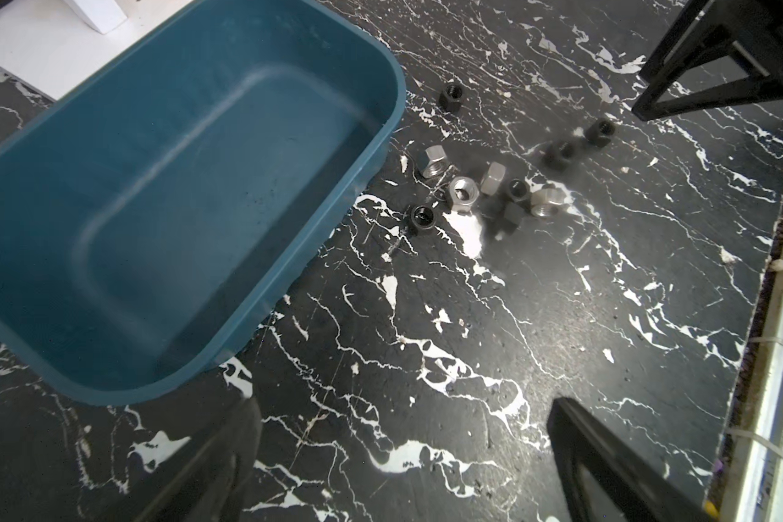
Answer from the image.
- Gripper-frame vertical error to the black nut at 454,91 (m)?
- Shift 0.073 metres up.
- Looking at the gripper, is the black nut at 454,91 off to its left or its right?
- That's right.
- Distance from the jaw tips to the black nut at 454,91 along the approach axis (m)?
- Close to 0.243 metres.
